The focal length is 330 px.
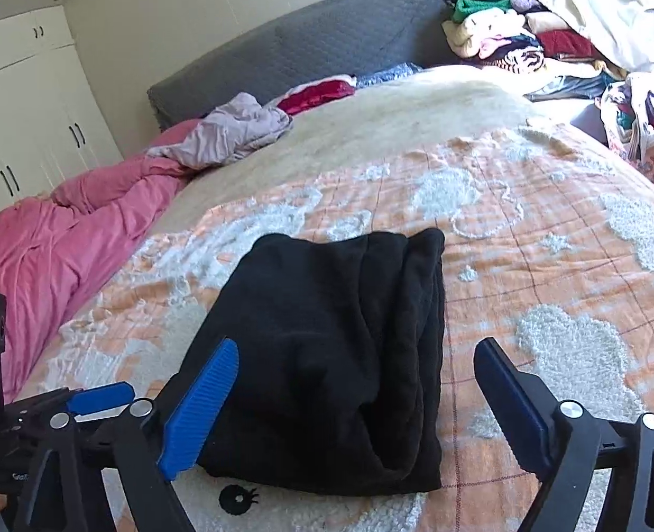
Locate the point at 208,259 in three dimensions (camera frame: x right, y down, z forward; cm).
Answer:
(-18.7, -0.9, 48.6)

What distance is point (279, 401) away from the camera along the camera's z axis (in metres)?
0.18

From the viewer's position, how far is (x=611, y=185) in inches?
10.65

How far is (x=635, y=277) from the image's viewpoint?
0.18 metres

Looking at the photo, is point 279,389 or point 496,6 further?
point 496,6

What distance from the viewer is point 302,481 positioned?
0.515 feet

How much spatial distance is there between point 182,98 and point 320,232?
7.064ft

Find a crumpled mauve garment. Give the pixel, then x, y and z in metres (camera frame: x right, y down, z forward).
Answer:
[232,134], at (-0.356, -0.477, 1.089)

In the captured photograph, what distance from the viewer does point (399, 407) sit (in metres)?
0.15

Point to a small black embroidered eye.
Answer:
(236,496)

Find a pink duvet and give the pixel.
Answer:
(42, 245)

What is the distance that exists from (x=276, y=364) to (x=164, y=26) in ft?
9.04

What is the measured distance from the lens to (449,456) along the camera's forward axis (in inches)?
6.17

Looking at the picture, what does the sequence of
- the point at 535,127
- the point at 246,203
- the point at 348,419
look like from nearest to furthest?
the point at 348,419 < the point at 535,127 < the point at 246,203

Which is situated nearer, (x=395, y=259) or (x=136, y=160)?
(x=395, y=259)

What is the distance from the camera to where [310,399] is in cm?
16.6

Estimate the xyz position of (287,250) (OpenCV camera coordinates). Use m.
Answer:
(-0.040, -0.016, 0.333)

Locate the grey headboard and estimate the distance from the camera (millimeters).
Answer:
[305, 45], 1642 millimeters

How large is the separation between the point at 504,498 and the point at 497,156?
1.490ft

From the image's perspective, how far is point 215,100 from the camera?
191.0cm

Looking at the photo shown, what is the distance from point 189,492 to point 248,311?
0.16 m
